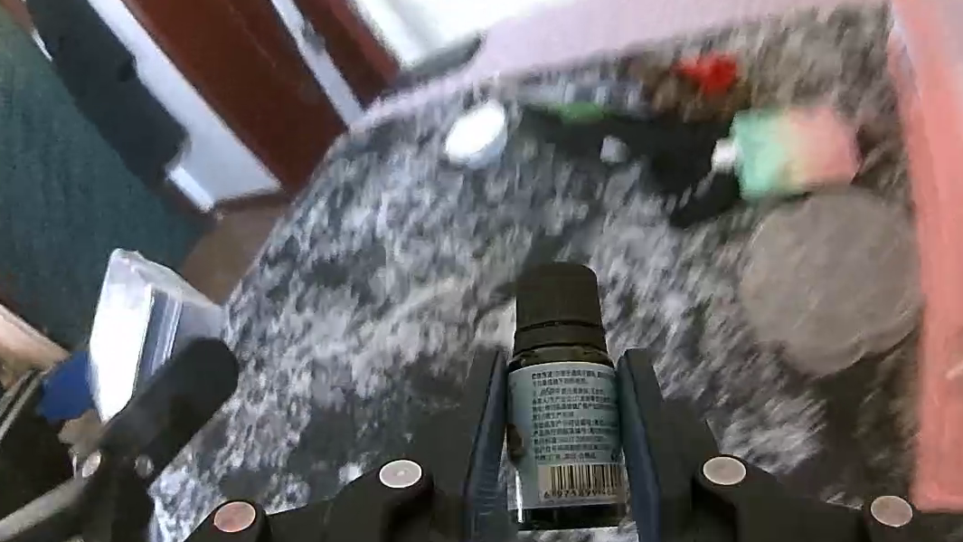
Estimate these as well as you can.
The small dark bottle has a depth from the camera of 3.8 inches.
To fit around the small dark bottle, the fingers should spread 0.8 inches.
